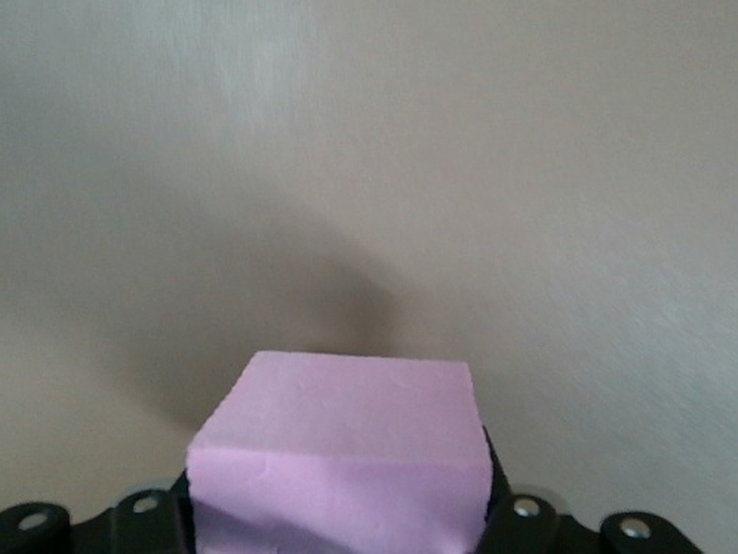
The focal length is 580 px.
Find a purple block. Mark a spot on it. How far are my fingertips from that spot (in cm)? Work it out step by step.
Where the fingertips would meet: pixel (352, 469), depth ~ 16.4 cm
Purple block: pixel (340, 471), depth ~ 11.3 cm
Ahead = object depth - fingertip depth = 11.3 - 16.4 = -5.1 cm
Right of the fingertips ~ 0.1 cm
Down from the fingertips ~ -1.9 cm
Distance = sqrt(ahead**2 + right**2 + down**2) = sqrt((-5.1)**2 + 0.1**2 + (-1.9)**2) = 5.4 cm
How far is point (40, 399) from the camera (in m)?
0.213
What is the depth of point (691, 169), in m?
0.202
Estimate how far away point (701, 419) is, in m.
0.214
